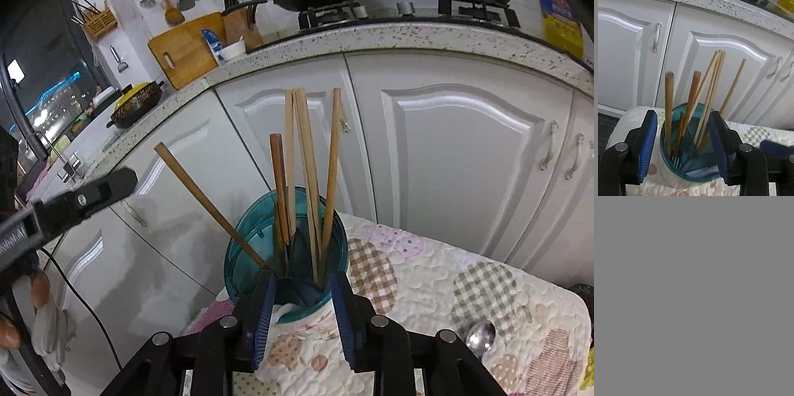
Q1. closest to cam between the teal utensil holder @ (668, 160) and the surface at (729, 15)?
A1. The teal utensil holder @ (668, 160).

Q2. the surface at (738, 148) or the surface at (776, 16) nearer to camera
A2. The surface at (738, 148).

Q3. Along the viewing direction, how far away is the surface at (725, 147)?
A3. Approximately 3.5 inches.

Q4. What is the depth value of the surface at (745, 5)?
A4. Approximately 16.6 inches.

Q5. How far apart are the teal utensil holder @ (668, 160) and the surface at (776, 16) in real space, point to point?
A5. Approximately 21.5 inches.

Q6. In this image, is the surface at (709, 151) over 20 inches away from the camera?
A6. Nope.

